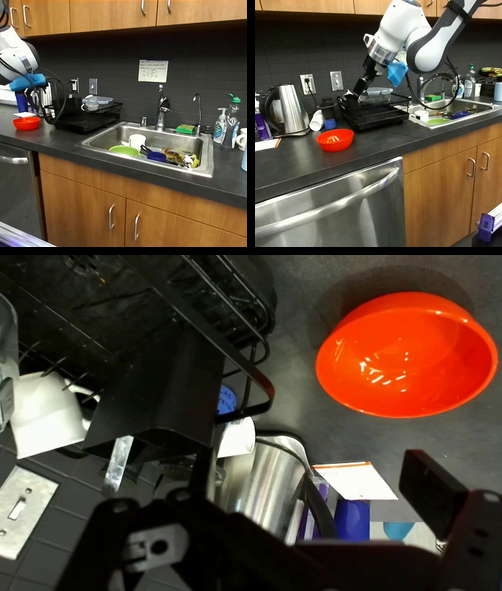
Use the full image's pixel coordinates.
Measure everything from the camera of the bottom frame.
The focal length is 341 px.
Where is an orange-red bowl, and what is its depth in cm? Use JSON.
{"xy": [405, 354], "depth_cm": 33.3}
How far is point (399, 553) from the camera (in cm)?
9.0
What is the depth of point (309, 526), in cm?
59.0
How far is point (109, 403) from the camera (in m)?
0.329
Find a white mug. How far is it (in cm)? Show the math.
Location: (48, 411)
Endpoints: (41, 371), (57, 448)
Apparent size = sqrt((57 - 41)^2 + (448 - 371)^2) = 79 px
True size ≈ 9.5 cm
Depth = focal length * true size / apparent size = 341 * 9.5 / 79 = 41.0 cm
